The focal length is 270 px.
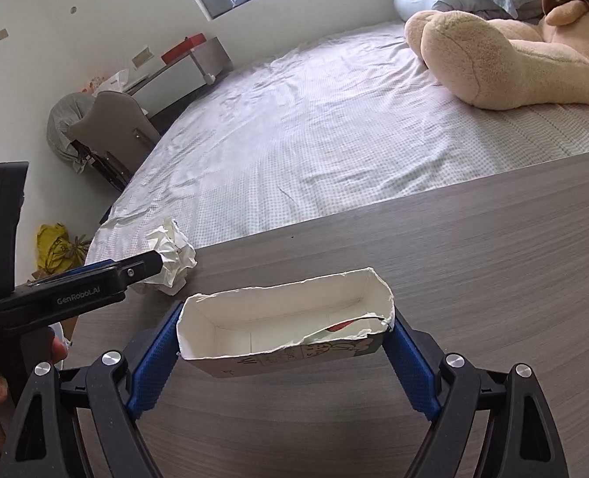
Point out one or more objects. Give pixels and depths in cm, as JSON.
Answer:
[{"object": "torn white cardboard box", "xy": [283, 325], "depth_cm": 10.6}]

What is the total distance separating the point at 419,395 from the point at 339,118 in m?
0.53

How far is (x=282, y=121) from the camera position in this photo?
0.60m

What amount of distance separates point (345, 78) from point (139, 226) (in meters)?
0.67

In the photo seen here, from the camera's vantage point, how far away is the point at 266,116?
2.172ft

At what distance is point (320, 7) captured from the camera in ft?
3.56

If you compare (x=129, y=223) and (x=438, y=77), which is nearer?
(x=438, y=77)

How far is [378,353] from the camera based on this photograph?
136mm

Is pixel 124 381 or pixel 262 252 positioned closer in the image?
pixel 124 381

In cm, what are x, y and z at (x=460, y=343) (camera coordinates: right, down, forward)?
(9.1, 5.7, 11.8)

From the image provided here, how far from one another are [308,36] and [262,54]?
0.989ft

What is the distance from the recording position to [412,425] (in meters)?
0.10

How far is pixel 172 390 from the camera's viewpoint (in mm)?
167

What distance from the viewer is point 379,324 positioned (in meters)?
0.09

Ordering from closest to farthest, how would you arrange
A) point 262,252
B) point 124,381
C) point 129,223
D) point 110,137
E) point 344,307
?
point 124,381 < point 344,307 < point 262,252 < point 129,223 < point 110,137

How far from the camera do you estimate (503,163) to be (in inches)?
11.06

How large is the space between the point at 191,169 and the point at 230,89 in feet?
2.16

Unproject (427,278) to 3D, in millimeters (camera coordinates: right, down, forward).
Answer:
(82, 24, 150)
